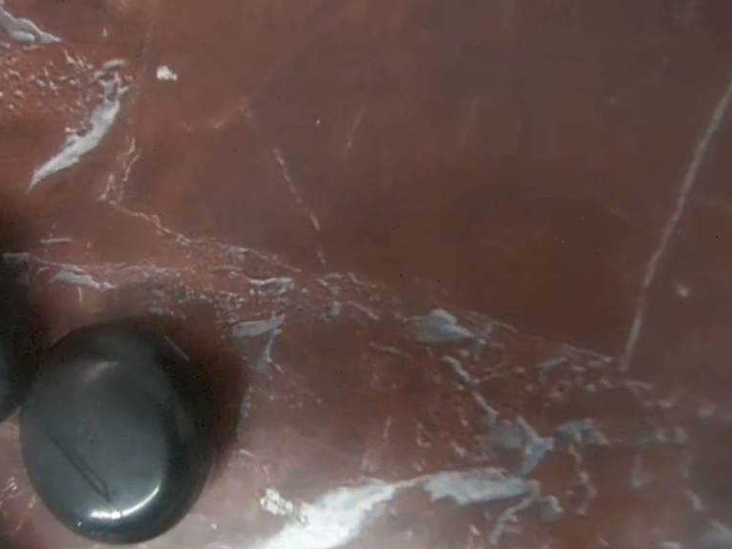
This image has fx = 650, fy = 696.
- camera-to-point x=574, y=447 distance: 14.3 centimeters.
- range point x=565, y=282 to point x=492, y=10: 5.4 centimeters.
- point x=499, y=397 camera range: 14.5 centimeters.
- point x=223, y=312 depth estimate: 15.4 centimeters.
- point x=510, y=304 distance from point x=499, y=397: 1.8 centimeters.
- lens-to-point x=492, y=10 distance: 14.4 centimeters.
